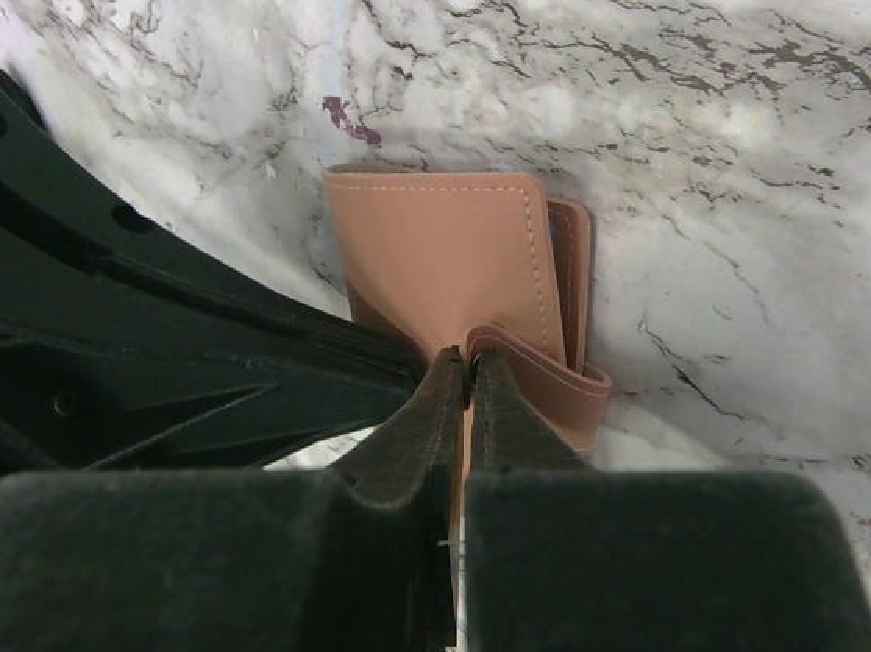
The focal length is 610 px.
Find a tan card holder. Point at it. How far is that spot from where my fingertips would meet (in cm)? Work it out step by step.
Where the fingertips would meet: at (478, 362), depth ~ 14.9 cm
Tan card holder: at (475, 262), depth ~ 14.4 cm
Ahead = object depth - fingertip depth = 14.4 - 14.9 = -0.5 cm
Right of the fingertips ~ -0.1 cm
Down from the fingertips ~ -2.4 cm
Total distance = sqrt(ahead**2 + right**2 + down**2) = sqrt((-0.5)**2 + (-0.1)**2 + (-2.4)**2) = 2.5 cm
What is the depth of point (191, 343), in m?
0.133
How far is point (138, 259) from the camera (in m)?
0.137
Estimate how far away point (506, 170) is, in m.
0.133
